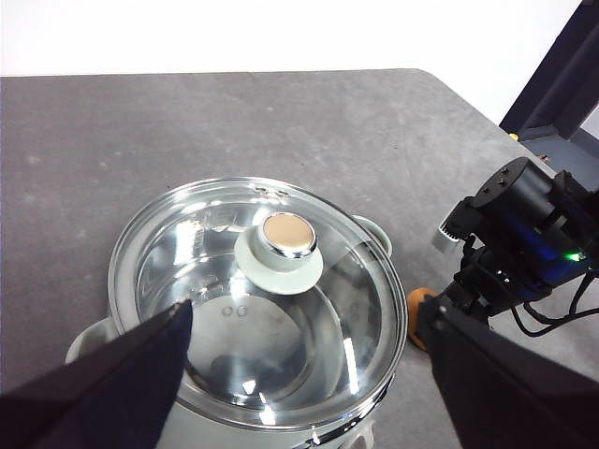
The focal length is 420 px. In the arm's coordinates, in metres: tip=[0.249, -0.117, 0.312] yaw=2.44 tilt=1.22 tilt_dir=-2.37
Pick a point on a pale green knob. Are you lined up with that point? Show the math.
Pale green knob: at (278, 251)
Spot straight below the gripper: below the image
Offset right in the image ≈ 0.008 m
Offset up in the image ≈ 0.130 m
Image right, in the arm's axes = (cos(yaw), sin(yaw)) = (cos(2.44), sin(2.44)) = (-0.764, 0.645)
Image up, in the arm's axes = (-sin(yaw), cos(yaw)) = (-0.645, -0.764)
Move = offset right × image right + offset up × image up = 0.008 × (-0.764, 0.645) + 0.130 × (-0.645, -0.764) = (-0.090, -0.094) m
Goal = tip + move = (0.249, -0.117) + (-0.090, -0.094) = (0.159, -0.211) m
Length of the move = √((-0.090)² + (-0.094)²) = 0.130 m
Lined up (within 0.02 m)? 0.130 ≥ 0.02, so no
